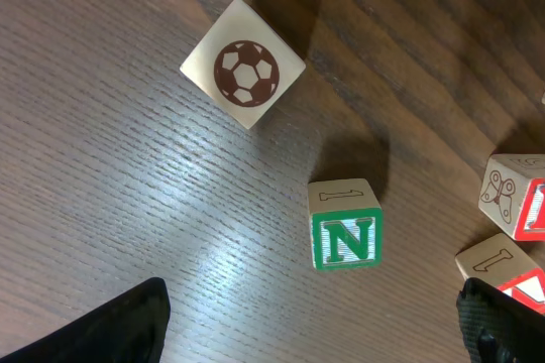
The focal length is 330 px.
Q1. Suppose something hits the red-faced cube located at [494, 261] on the side next to the block located at [242, 65]. Does the red-faced cube located at [494, 261] move left or right in the image?
A1. right

Q2. A list sorted from nearest to farthest from the camera puts the block located at [242, 65] before the red-faced cube located at [494, 261]. Is that order wrong or correct?
A2. correct

Q3. If you push the red-faced cube located at [494, 261] sideways from its left side, as seen from the camera, does it move toward the gripper or away from the gripper?
A3. away from the gripper

Q4. Moving at the same steady speed straight from the camera, which could the gripper reach first, the red-faced cube located at [494, 261] or the block located at [242, 65]?
A4. the block

Q5. Scanning the photo from top to bottom, do you reach the block located at [242, 65] after the red-faced cube located at [494, 261]?
A5. no

